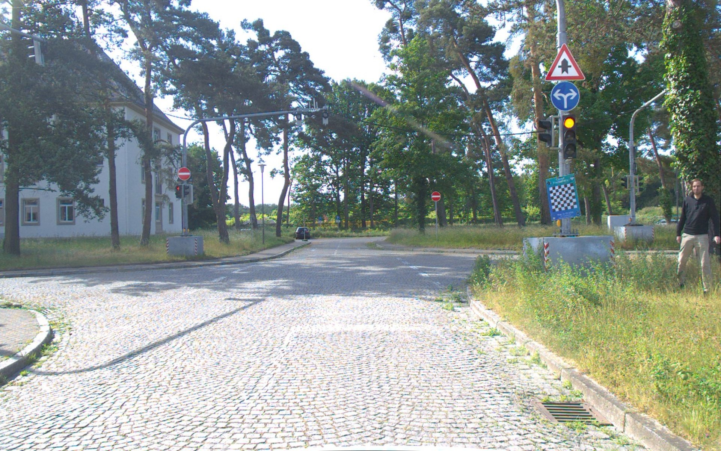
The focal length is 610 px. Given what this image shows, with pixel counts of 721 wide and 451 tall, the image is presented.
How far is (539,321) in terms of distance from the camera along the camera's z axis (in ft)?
26.5

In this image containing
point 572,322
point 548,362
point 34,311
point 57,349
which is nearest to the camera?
point 548,362

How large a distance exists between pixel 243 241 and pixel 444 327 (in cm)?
2803

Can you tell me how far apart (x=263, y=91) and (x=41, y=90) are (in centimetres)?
1077

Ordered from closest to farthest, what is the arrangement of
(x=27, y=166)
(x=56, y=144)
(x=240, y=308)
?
(x=240, y=308) < (x=27, y=166) < (x=56, y=144)

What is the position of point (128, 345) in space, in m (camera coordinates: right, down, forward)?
(-3.29, 1.64, 8.40)

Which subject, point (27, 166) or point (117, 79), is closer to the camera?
point (27, 166)

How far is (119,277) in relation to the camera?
20073 millimetres

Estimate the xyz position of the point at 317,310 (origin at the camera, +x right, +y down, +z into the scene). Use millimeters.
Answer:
(-876, 1523, 10947)

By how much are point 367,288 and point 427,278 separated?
2854mm

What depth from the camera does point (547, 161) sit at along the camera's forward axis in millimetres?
36358

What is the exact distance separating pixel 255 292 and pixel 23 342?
19.9 feet

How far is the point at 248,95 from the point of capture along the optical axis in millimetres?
33952

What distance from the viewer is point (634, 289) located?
8555 mm

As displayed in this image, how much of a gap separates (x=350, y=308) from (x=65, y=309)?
676 centimetres

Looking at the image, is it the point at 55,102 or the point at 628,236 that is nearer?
the point at 55,102

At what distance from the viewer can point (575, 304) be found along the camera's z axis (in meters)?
7.97

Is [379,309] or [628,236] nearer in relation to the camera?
[379,309]

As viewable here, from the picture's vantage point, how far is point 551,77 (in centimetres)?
1259

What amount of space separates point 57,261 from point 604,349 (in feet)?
85.2

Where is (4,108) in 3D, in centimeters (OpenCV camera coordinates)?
(-1483, -445, 2484)

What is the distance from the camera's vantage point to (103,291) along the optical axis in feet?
52.3

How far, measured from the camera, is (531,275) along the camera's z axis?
1024cm
